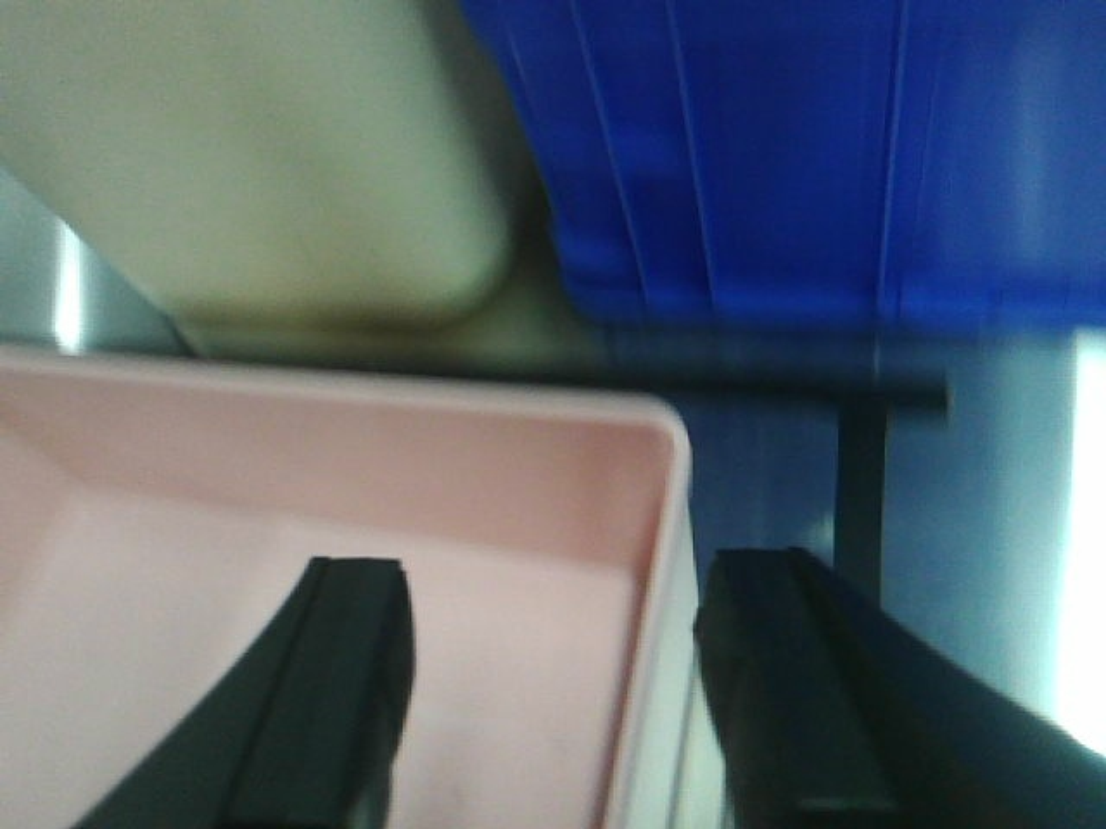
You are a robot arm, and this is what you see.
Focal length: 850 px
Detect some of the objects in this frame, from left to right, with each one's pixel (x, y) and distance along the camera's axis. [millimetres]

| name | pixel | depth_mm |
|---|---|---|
| beige plastic bin | [156, 517] | 382 |
| beige plastic bin | [327, 164] | 334 |
| blue plastic crate | [800, 163] | 298 |
| black metal bar | [863, 425] | 328 |
| black metal bar | [928, 392] | 328 |

